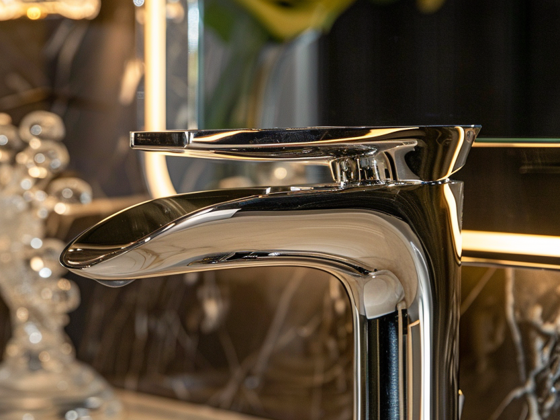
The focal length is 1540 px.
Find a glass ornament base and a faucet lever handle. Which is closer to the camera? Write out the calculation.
Glass ornament base: at (40, 418), depth ≈ 88.6 cm
Faucet lever handle: at (328, 147), depth ≈ 65.3 cm
Depths: 65.3 < 88.6
Closer: faucet lever handle
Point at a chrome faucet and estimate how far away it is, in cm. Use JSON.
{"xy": [366, 256], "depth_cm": 65.6}
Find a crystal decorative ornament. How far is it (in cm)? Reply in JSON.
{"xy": [36, 292], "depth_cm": 91.7}
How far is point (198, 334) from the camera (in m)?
0.97
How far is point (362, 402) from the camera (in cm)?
67.3
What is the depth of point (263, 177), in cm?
86.0
